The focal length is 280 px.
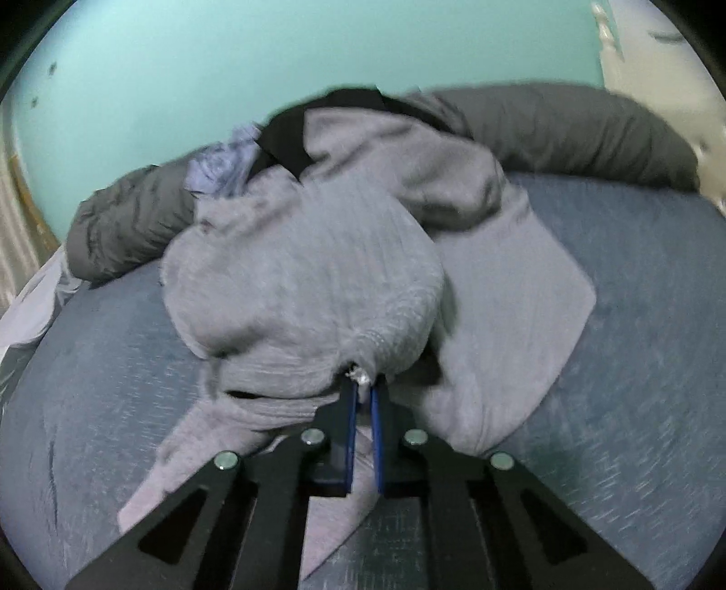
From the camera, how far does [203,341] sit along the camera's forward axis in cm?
18.9

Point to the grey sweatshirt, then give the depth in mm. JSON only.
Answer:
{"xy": [308, 272], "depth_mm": 186}

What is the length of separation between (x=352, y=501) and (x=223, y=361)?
13.7 centimetres

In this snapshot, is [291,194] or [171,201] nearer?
[291,194]

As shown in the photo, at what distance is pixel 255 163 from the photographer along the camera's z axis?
0.396 m

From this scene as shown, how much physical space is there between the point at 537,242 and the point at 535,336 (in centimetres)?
14.3

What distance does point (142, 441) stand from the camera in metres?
0.183

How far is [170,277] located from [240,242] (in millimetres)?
231

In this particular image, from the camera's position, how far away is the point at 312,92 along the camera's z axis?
0.598 m

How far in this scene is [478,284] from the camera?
0.235 metres

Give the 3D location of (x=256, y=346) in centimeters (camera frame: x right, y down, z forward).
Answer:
(-7.0, 2.4, 17.4)

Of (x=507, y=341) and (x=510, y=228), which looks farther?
(x=510, y=228)

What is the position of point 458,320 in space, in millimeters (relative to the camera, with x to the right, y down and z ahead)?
(74, 7, 208)

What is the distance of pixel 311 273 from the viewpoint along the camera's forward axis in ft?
0.608

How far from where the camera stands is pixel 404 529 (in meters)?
0.120

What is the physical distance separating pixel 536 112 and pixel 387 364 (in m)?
0.516

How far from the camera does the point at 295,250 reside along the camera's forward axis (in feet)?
0.655
